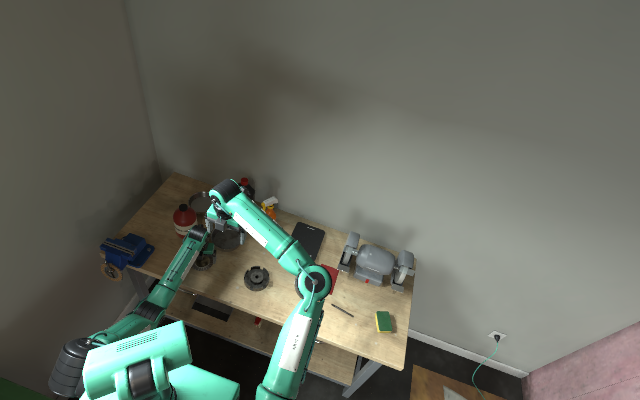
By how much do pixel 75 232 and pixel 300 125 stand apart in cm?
113.3

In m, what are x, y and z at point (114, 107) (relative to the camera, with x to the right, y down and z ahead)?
(-0.916, -0.412, 1.544)

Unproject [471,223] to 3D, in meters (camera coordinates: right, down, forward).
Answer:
(0.730, 0.113, 1.669)

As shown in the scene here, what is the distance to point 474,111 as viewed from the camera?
1.292m

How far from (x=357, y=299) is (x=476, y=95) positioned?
1059 mm

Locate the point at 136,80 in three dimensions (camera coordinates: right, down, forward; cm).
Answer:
(-85.9, -55.9, 162.1)

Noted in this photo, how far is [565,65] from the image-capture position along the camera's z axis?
3.631 feet

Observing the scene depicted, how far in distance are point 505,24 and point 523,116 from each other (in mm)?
340

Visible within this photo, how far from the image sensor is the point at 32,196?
129.3 cm

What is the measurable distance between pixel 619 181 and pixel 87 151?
214.1 centimetres

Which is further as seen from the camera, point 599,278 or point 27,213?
point 599,278

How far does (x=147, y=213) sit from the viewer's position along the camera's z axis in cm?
182.1

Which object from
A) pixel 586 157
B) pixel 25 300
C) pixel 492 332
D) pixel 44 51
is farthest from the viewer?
pixel 492 332

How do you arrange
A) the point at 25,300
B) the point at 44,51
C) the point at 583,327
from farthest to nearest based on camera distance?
the point at 583,327
the point at 25,300
the point at 44,51

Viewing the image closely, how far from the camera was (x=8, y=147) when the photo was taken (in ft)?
3.745

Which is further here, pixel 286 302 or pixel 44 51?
pixel 286 302

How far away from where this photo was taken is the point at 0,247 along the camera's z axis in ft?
4.061

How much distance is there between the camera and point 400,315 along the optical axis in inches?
67.13

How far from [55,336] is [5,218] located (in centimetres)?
78.3

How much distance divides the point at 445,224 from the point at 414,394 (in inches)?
51.77

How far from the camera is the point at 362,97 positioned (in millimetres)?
1383

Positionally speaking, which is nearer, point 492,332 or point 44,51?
point 44,51

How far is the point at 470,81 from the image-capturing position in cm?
122.3
